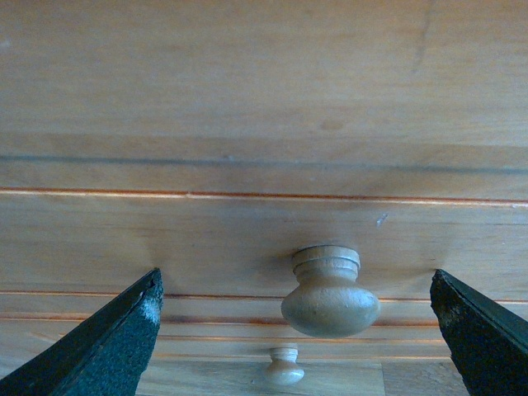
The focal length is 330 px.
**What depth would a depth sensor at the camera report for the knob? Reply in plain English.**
7.7 cm, roughly.

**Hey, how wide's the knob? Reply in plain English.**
My estimate is 1.9 cm.

